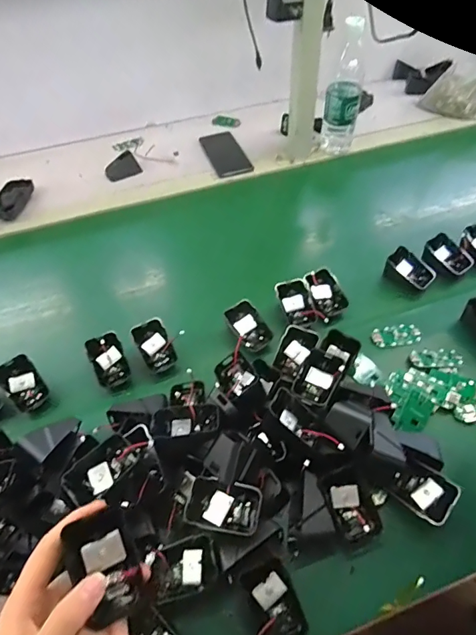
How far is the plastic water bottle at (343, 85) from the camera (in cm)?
78.3
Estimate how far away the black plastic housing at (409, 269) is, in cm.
63.2
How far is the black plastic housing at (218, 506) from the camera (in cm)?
40.7
